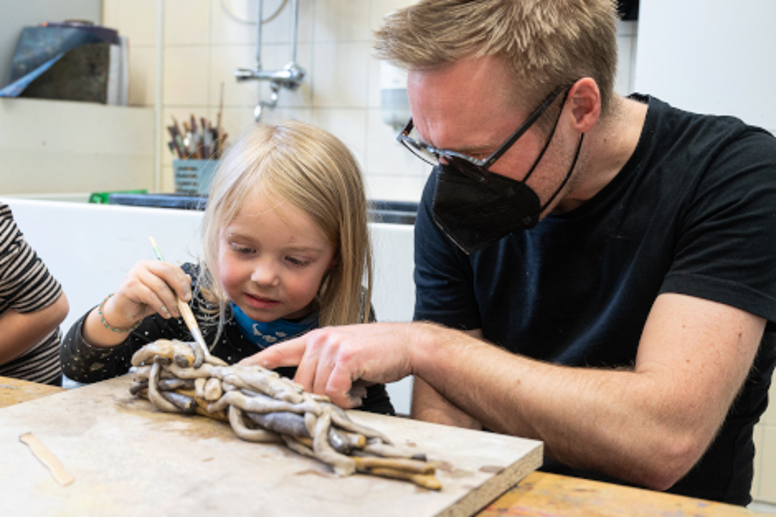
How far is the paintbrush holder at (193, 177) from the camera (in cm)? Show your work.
Opposite edges: (173, 166), (218, 166)
Physical size across the view ≈ 16.8 cm
Size in pixels = 218 − 173 = 45 px
Focal length ≈ 760 px
Distance = focal length × physical size ÷ size in pixels = 760 × 16.8 ÷ 45 = 283.7 cm
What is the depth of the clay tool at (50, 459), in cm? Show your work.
Opposite edges: (23, 433), (69, 484)
Physical size across the view ≈ 6.8 cm
Size in pixels = √((69 − 23)² + (484 − 433)²) = 69 px
Distance = focal length × physical size ÷ size in pixels = 760 × 6.8 ÷ 69 = 74.9 cm
